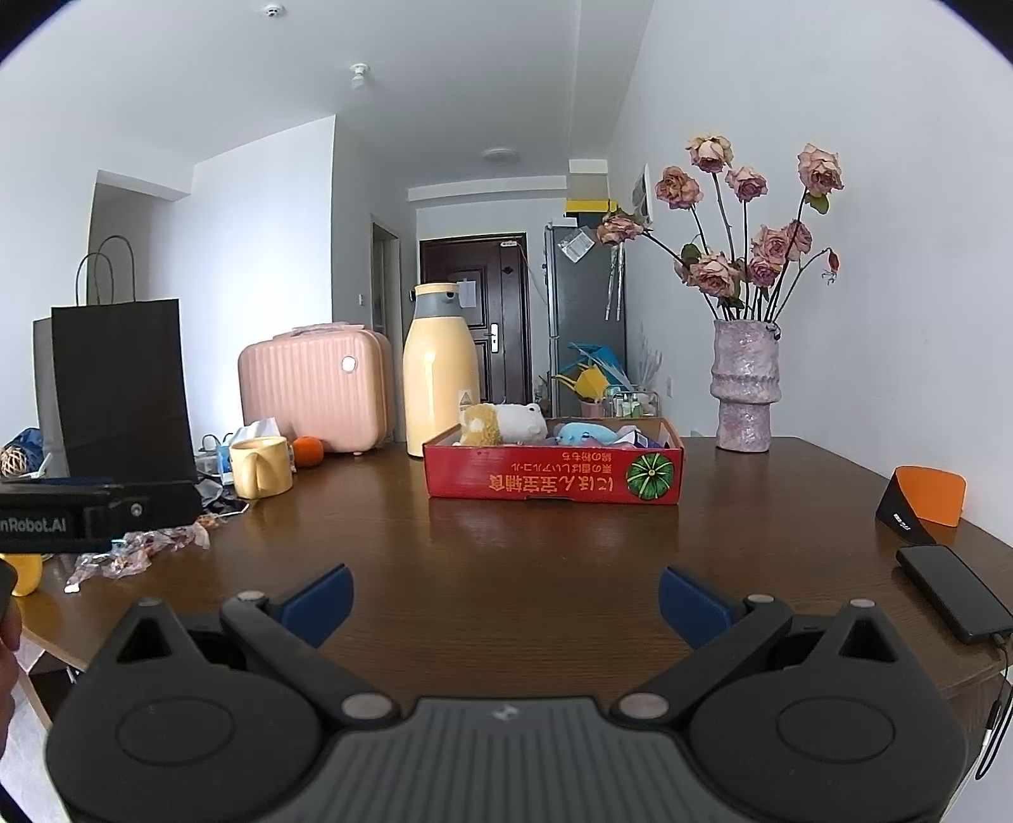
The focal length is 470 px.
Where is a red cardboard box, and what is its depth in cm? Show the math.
Pixel: (487, 473)
Endpoints: (425, 461), (683, 461)
Size in the image = 683 - 425 = 258 px
Real size ≈ 32.6 cm
Depth = focal length · real size / size in the image = 470 · 32.6 / 258 = 59.4 cm
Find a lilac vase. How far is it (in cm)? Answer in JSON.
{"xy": [747, 375], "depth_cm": 75.5}
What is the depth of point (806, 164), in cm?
51.0
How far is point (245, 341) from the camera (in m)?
2.98
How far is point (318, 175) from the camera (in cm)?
268.6
